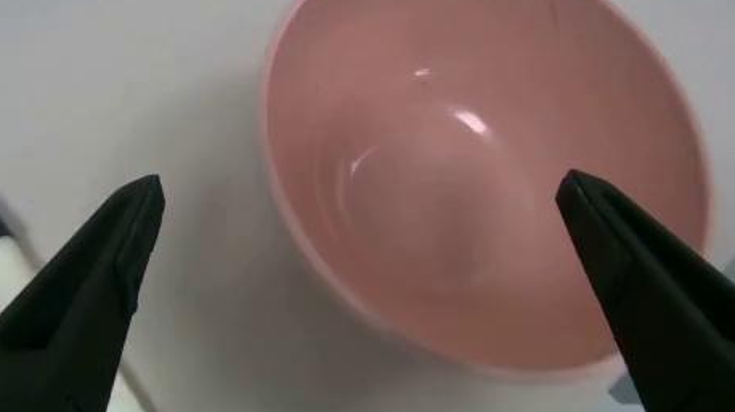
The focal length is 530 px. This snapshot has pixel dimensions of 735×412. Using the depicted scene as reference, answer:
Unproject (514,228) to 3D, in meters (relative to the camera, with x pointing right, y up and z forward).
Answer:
(0.062, -0.010, 0.231)

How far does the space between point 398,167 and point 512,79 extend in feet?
0.198

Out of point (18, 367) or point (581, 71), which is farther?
point (581, 71)

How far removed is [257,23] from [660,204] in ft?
0.629

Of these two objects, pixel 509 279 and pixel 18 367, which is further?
pixel 509 279

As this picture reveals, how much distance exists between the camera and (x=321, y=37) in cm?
19.8

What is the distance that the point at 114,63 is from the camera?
0.231 metres

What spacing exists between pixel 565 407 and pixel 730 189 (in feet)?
0.533

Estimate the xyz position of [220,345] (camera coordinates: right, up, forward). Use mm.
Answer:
(-58, -55, 200)

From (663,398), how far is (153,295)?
0.173 m

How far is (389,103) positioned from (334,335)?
10.4 cm

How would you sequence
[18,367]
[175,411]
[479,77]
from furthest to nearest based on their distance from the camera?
[479,77]
[175,411]
[18,367]

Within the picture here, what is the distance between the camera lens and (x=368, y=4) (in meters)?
0.206

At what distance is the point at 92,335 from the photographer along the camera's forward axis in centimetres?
8.4

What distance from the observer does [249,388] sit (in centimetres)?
19.7

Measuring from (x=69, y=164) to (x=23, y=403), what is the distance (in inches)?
6.69

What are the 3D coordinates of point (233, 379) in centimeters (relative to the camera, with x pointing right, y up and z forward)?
(-5.2, -6.7, 19.7)

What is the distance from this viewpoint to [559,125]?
218mm

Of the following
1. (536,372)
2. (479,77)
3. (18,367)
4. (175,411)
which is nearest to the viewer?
(18,367)

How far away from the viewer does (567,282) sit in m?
0.198

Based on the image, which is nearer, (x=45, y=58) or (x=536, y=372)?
(x=536, y=372)

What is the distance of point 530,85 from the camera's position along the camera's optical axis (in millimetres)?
222

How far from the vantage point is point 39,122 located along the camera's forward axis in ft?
0.697
